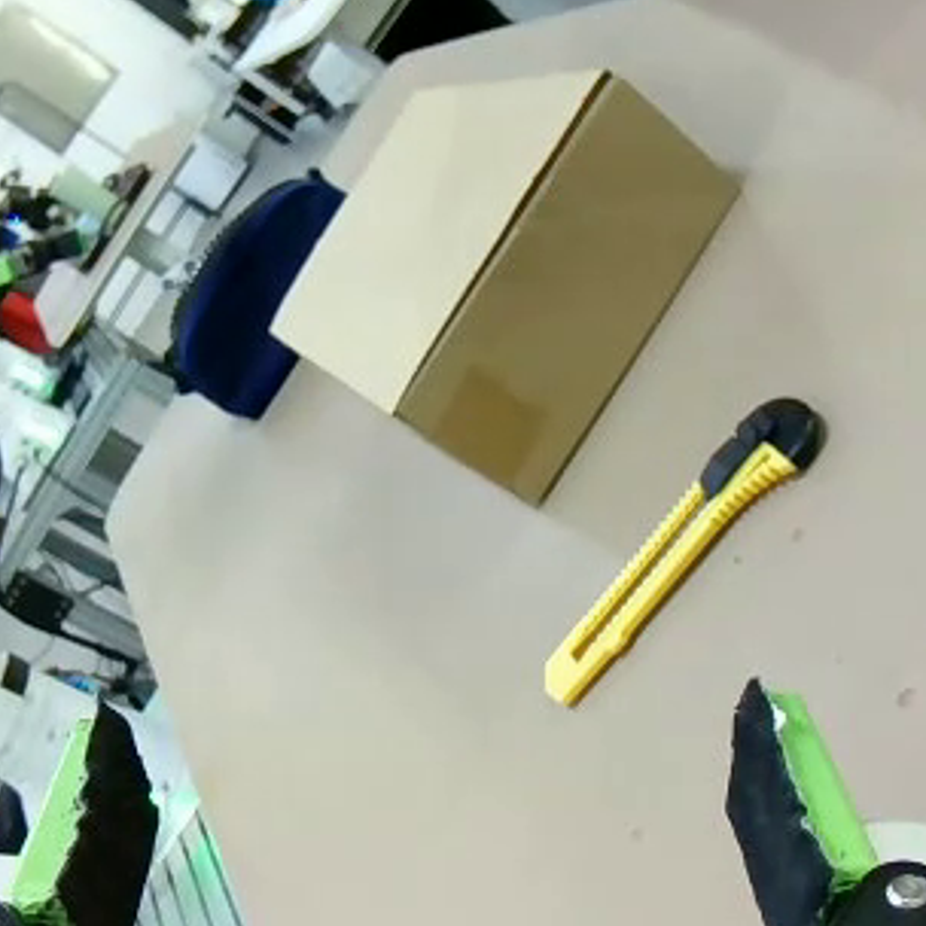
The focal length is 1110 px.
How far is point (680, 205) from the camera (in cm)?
50.2
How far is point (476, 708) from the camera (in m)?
0.465
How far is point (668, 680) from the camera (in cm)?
38.2
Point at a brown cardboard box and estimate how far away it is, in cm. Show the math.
Location: (494, 272)
Opposite edges: (400, 418), (617, 80)
Apparent size = sqrt((617 - 400)**2 + (418 - 80)**2) = 402 px
True size ~ 18.2 cm
Distance from the camera = focal length * true size / apparent size = 1110 * 18.2 / 402 = 50.3 cm
